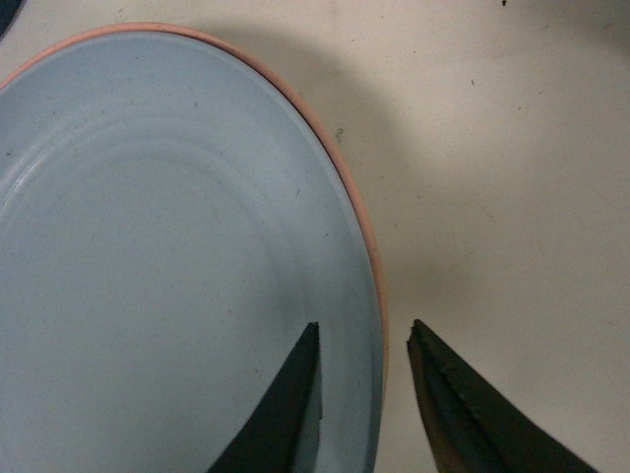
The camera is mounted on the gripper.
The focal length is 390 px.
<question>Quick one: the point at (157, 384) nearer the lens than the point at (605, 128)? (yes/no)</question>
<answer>No</answer>
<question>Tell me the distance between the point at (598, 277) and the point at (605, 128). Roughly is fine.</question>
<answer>5 centimetres</answer>
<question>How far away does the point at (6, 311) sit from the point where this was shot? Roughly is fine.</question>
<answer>18 centimetres</answer>
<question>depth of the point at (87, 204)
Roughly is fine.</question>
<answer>17 centimetres</answer>
